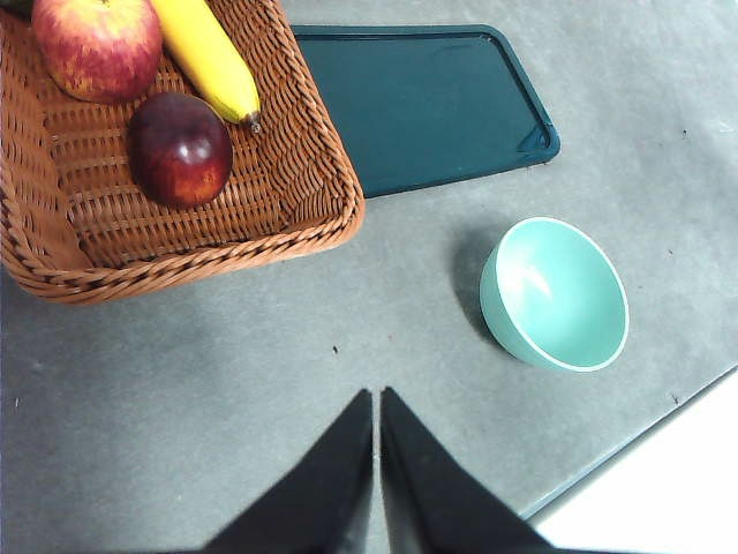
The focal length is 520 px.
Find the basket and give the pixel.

(x=301, y=230)

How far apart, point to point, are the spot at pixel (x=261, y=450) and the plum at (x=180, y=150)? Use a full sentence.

A straight line from the spot at pixel (x=261, y=450) to the plum at (x=180, y=150) would be 0.181 meters long.

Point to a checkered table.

I can't answer that: there isn't a checkered table in the photo.

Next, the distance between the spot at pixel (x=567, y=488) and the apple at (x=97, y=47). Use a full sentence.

The real-world distance between the spot at pixel (x=567, y=488) and the apple at (x=97, y=47) is approximately 0.428 meters.

